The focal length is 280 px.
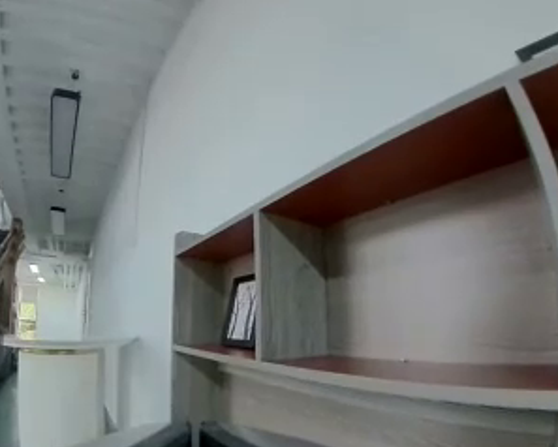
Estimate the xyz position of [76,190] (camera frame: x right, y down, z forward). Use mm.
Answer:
(-2592, -551, 3140)

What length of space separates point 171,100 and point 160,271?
89.2 cm

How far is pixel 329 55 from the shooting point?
534 mm

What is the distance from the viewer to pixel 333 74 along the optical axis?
51.9 centimetres

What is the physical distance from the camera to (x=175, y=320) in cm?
55.7

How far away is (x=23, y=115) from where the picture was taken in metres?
1.859

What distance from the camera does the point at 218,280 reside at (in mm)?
663

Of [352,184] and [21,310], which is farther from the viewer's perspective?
[21,310]

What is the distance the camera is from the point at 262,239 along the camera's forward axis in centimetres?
38.2

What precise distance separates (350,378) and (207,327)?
1.458 ft

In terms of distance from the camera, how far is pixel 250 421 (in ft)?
1.578

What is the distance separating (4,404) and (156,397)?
7.737 feet

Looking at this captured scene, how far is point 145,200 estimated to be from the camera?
1459mm

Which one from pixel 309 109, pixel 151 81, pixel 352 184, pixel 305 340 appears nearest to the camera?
pixel 352 184

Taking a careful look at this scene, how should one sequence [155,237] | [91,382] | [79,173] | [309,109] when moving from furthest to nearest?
[79,173], [155,237], [91,382], [309,109]

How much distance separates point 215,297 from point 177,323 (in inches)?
4.58

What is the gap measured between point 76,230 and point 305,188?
4795mm

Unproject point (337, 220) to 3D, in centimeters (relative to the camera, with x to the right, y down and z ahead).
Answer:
(8.9, -0.5, 44.9)

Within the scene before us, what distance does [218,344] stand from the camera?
56.3 centimetres

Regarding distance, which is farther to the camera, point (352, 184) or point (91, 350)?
point (91, 350)

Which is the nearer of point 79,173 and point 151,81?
point 151,81

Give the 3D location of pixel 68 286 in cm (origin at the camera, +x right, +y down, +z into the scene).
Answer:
(-321.7, 86.9, 350.2)

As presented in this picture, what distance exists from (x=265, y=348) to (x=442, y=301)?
8.55 inches
